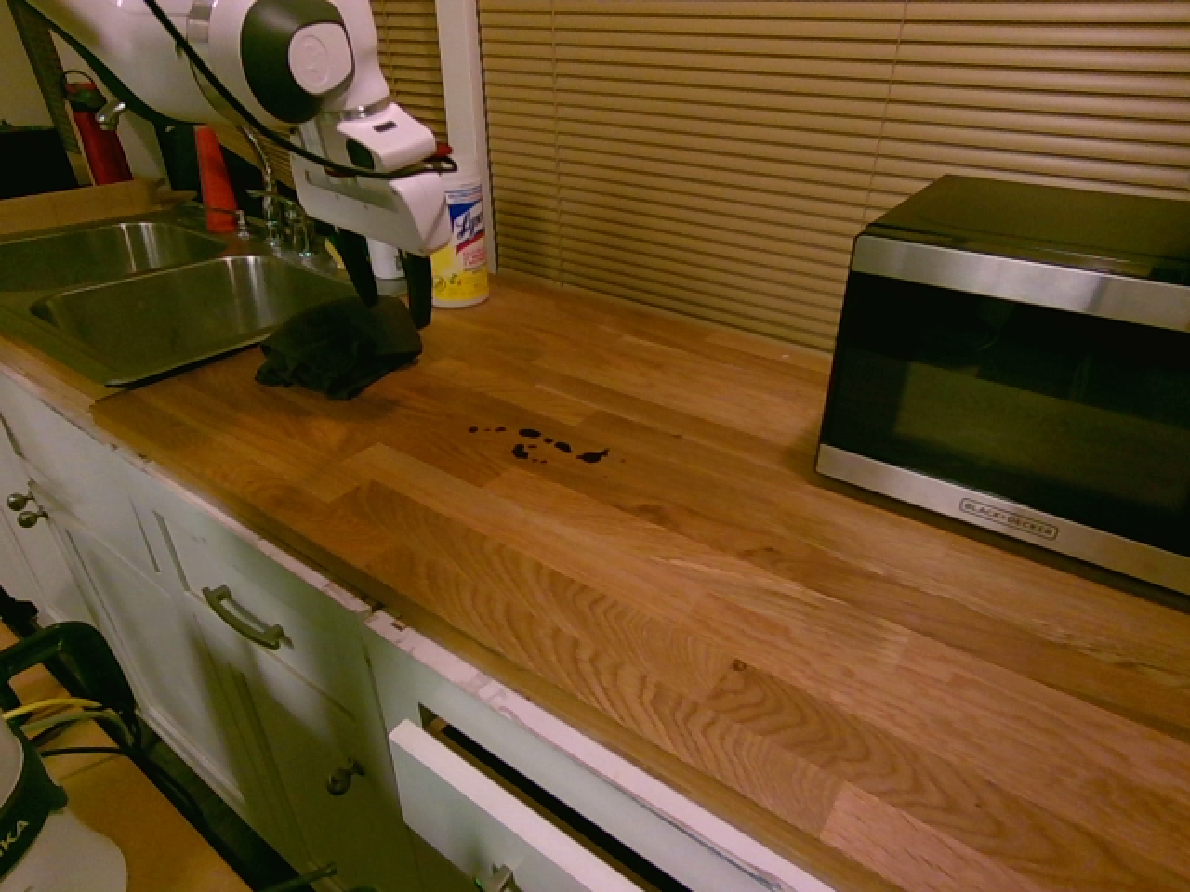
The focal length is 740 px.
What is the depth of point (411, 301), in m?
0.755
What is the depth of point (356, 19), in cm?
60.7
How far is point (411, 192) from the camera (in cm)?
65.0
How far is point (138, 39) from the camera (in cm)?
54.2
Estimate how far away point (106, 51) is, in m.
0.538
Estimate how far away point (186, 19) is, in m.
0.530
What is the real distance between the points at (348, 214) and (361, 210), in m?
0.026
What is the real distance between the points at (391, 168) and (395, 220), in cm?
5.6
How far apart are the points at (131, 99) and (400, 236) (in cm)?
22.7
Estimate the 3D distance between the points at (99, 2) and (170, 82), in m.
0.060
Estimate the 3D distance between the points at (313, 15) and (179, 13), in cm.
9.4
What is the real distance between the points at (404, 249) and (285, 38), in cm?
21.5
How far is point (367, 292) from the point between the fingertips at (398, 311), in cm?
4.4
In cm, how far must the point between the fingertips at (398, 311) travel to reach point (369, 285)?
4.6
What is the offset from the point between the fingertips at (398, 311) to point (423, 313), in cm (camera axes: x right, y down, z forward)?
3.5, 0.9, -3.6
